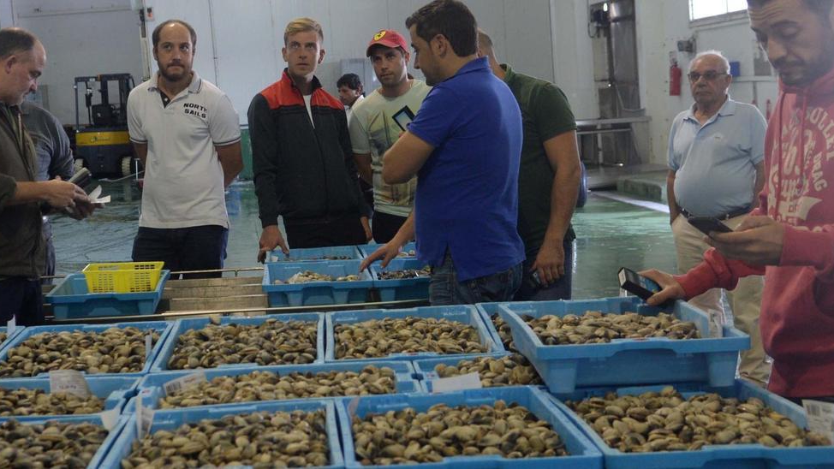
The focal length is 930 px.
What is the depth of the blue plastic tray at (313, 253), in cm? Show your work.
Opposite edges: (266, 255), (360, 252)
True size ~ 37.4 cm
Size in the image = sqrt((360 - 266)**2 + (255 - 252)**2) = 94 px
Distance = focal length * true size / size in the image = 930 * 37.4 / 94 = 370.0 cm
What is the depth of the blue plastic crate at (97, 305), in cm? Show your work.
Opposite edges: (45, 297), (163, 292)
True size ~ 38.8 cm
Size in the image = sqrt((163 - 45)**2 + (297 - 292)**2) = 118 px
Distance = focal length * true size / size in the image = 930 * 38.8 / 118 = 305.8 cm
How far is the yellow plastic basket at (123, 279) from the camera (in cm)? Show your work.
Opposite edges: (81, 272), (163, 271)
True size ~ 27.4 cm
Size in the image = sqrt((163 - 81)**2 + (272 - 271)**2) = 82 px
Distance = focal length * true size / size in the image = 930 * 27.4 / 82 = 310.8 cm
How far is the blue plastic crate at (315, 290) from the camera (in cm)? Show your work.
Opposite edges: (262, 285), (372, 281)
True size ~ 36.9 cm
Size in the image = sqrt((372 - 262)**2 + (285 - 281)**2) = 110 px
Distance = focal length * true size / size in the image = 930 * 36.9 / 110 = 312.0 cm
